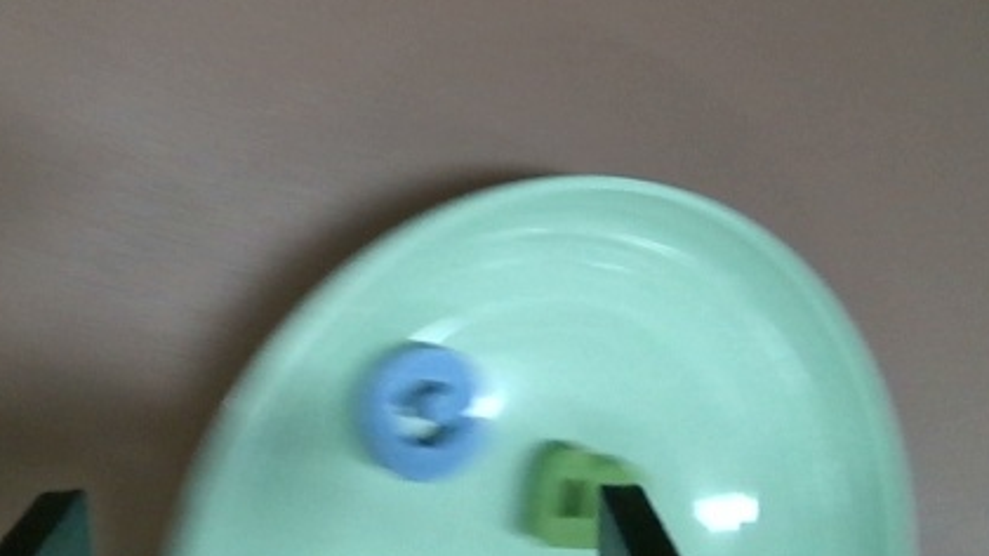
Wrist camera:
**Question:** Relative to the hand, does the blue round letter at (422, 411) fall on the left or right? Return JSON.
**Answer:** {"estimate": "right"}

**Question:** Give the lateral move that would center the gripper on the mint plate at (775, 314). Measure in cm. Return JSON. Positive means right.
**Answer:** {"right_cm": 11.0}

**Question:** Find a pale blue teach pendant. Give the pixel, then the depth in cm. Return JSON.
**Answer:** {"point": null, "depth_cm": null}

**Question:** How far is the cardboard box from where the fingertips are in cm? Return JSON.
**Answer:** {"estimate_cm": null}

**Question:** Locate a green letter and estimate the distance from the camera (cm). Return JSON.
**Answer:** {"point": [578, 493], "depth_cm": 22.6}

